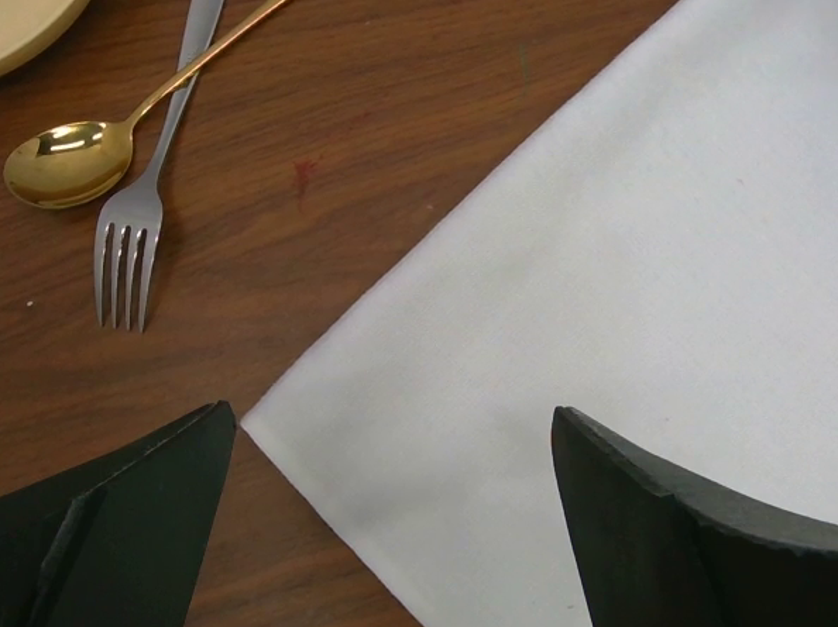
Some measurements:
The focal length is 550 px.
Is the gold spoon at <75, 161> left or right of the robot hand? Left.
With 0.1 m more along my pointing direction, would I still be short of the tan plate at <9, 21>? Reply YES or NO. YES.
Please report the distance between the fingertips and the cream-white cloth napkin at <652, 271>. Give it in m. 0.178 m.
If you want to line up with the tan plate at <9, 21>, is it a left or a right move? Left.
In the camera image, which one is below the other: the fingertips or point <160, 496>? Point <160, 496>.
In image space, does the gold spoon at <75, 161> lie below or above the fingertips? Above.
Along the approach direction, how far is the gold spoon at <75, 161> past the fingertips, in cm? 12.8 cm.
